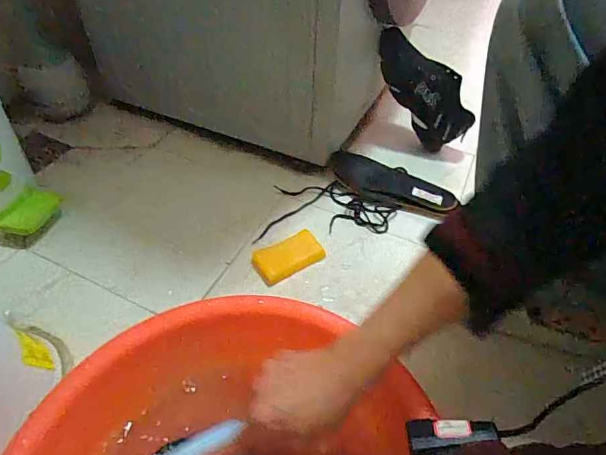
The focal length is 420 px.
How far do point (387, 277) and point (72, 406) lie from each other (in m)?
0.44

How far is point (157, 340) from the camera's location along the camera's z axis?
43.8 cm

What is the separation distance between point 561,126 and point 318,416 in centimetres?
31.9

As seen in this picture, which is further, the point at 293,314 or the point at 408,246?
the point at 408,246

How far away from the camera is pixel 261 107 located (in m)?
0.90

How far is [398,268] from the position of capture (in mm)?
666

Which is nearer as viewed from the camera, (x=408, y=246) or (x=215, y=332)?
(x=215, y=332)

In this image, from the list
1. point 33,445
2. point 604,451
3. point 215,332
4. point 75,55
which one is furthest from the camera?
point 75,55

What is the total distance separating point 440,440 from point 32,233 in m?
0.66

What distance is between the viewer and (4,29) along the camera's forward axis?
746mm

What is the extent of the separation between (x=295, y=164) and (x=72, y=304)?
1.403 feet

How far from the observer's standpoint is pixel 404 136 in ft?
2.93

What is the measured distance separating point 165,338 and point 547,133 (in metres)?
0.41

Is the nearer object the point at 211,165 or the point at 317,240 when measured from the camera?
the point at 317,240

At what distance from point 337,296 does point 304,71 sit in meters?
0.47

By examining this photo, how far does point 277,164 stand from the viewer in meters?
0.80

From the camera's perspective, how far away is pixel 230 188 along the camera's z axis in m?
0.80

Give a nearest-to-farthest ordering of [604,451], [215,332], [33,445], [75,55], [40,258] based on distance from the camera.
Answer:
1. [604,451]
2. [33,445]
3. [215,332]
4. [40,258]
5. [75,55]

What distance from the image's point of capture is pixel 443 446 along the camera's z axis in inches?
12.73

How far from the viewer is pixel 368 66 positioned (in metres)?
0.86

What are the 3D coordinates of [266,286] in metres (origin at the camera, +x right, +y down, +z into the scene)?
(-0.054, 0.086, 0.636)

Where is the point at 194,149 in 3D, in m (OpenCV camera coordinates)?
(-0.207, -0.150, 0.816)

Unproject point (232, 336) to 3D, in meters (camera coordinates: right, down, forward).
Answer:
(-0.074, 0.115, 0.455)
